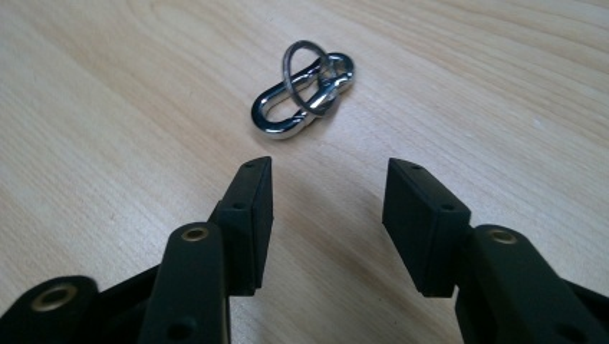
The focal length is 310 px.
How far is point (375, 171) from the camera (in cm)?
11.9
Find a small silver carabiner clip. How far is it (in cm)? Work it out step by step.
Location: (331, 69)
Edges: (284, 81), (333, 112)
Size in the image = sqrt((333 - 284)**2 + (112 - 81)**2) = 58 px
True size ~ 2.4 cm
Distance = focal length * true size / size in the image = 310 * 2.4 / 58 = 12.8 cm
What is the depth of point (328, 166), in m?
0.12
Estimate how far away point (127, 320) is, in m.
0.06
